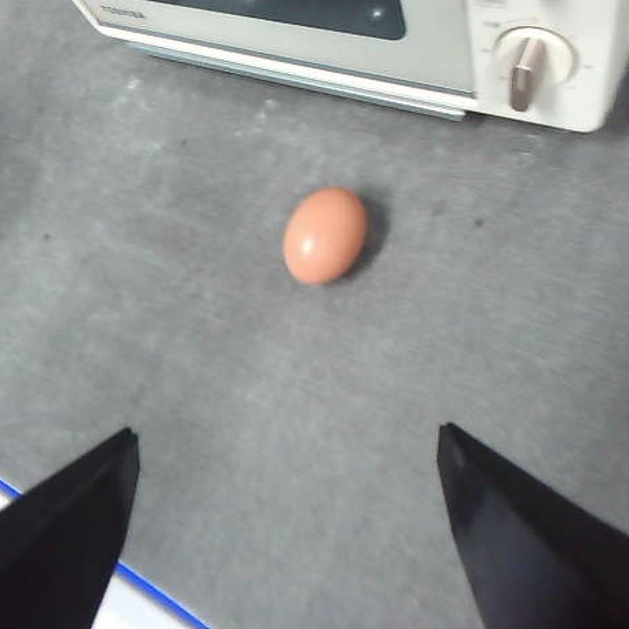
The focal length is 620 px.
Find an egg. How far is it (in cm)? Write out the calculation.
Position in the image: (324, 237)
Edges: (301, 282), (347, 190)
Size in pixels = sqrt((347 - 301)^2 + (282 - 190)^2) = 103 px
True size ≈ 5.9 cm
Depth = focal length * true size / size in pixels = 620 * 5.9 / 103 = 35.5 cm
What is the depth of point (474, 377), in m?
0.32
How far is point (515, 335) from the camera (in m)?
0.32
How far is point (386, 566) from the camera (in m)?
0.30
